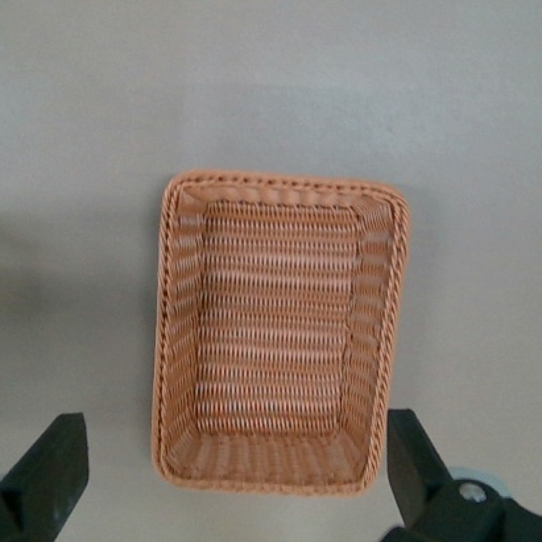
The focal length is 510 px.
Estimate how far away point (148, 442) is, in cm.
59.4
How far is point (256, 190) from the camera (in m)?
0.52
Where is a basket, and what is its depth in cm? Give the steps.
Location: (281, 326)
Edges: (264, 491), (288, 178)
Size in pixels = √((288 − 264)² + (491 − 178)²) = 314 px
True size ≈ 33.6 cm
Depth = focal length × true size ÷ size in pixels = 510 × 33.6 ÷ 314 = 54.6 cm
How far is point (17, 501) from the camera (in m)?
0.11
